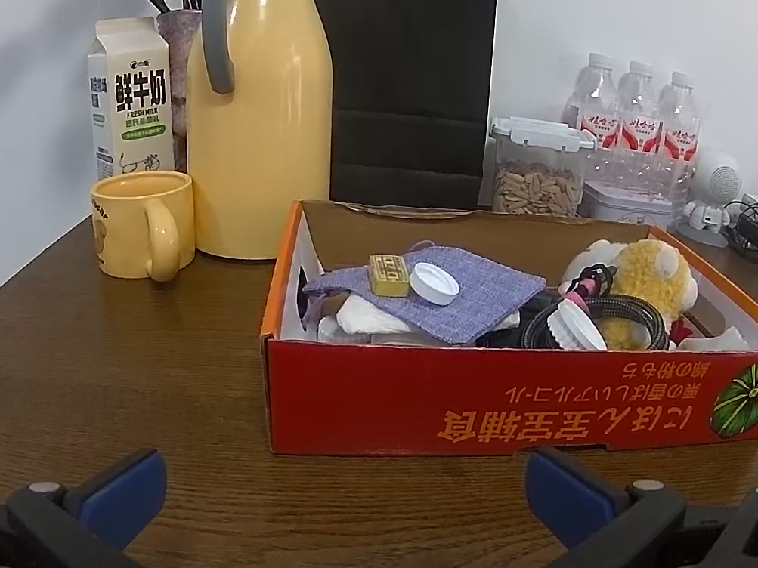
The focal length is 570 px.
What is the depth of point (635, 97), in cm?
63.6
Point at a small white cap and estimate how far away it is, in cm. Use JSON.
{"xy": [432, 284], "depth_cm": 32.5}
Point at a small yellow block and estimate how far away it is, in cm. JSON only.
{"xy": [386, 270], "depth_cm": 34.2}
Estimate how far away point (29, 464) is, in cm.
26.6
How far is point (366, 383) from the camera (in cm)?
26.4
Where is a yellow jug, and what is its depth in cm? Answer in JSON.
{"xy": [260, 72], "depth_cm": 44.3}
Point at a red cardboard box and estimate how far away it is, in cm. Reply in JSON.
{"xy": [352, 400], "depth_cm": 27.0}
